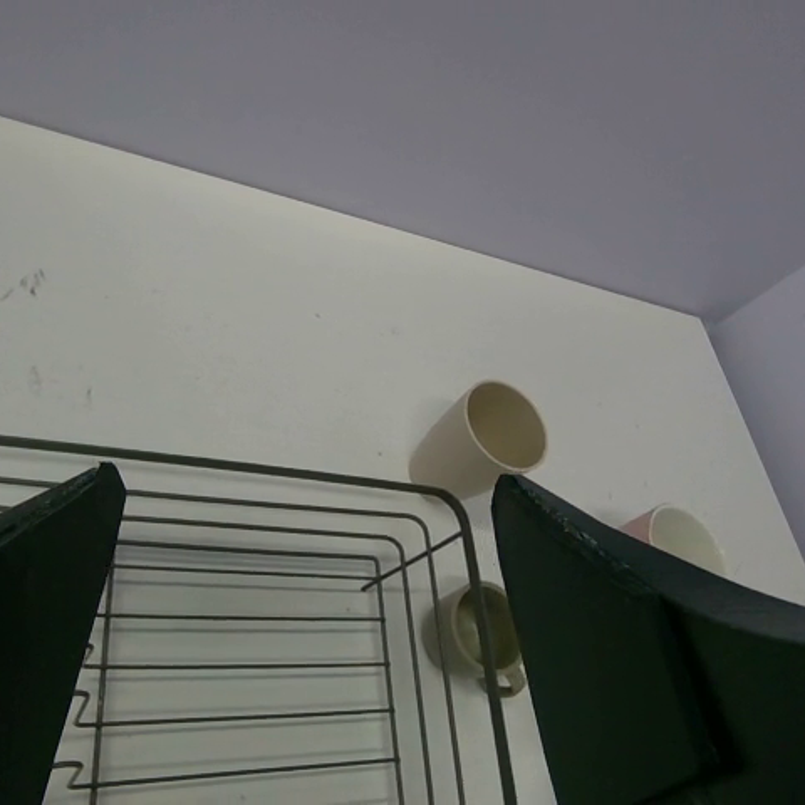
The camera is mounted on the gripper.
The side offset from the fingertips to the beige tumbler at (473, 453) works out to 10.9 centimetres right.
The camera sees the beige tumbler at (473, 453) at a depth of 49.1 centimetres.
